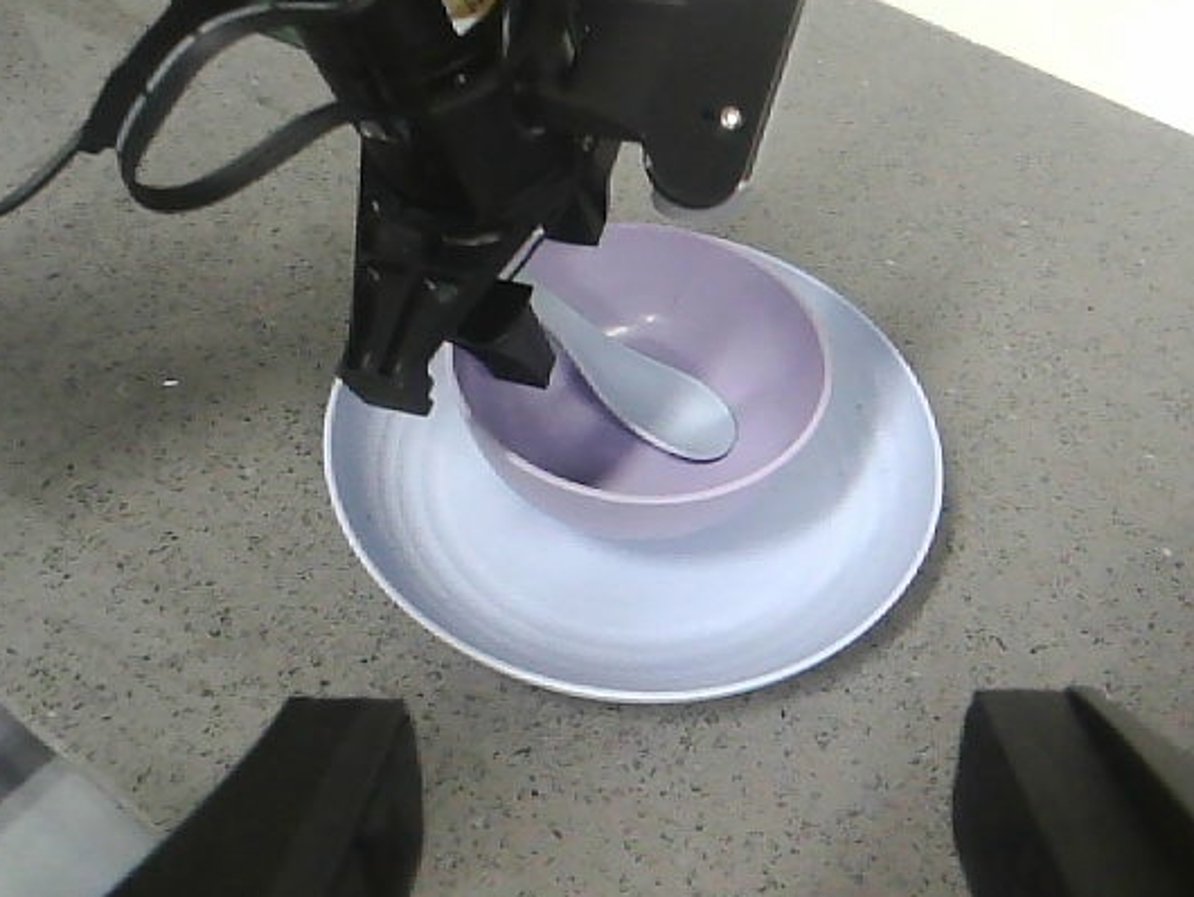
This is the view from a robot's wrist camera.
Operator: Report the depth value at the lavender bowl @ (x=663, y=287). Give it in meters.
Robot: 0.447 m
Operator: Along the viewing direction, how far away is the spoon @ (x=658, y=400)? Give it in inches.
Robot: 17.0 in
